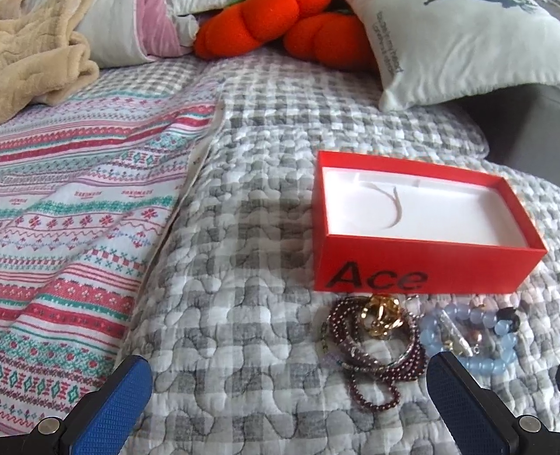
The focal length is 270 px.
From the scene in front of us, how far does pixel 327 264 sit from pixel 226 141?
0.235m

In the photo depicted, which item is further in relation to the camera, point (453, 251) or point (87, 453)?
point (453, 251)

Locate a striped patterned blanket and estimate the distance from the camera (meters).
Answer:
[36, 233], 0.315 meters

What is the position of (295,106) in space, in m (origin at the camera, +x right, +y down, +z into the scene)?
(0.022, -0.184, 0.462)

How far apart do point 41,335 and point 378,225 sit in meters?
0.307

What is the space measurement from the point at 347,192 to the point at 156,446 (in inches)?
8.74

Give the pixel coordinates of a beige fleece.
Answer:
(6, 77)

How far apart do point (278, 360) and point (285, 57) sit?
0.683 m

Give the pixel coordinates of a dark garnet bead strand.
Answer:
(370, 363)

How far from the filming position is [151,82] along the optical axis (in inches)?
24.15

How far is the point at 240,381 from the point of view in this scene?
17.5cm

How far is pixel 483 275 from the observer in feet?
0.674

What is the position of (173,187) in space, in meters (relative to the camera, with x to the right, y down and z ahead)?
(-0.122, -0.048, 0.356)

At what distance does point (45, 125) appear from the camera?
480 millimetres

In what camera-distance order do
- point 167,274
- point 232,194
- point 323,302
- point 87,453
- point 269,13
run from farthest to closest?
point 269,13 > point 232,194 > point 167,274 > point 323,302 > point 87,453

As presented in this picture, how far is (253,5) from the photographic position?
0.574m

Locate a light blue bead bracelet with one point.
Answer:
(485,363)

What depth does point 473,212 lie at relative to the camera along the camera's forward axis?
24.0 centimetres

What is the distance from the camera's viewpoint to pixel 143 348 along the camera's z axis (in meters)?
0.199

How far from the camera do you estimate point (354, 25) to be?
53.8 centimetres

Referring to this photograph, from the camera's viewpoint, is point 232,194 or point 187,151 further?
point 187,151
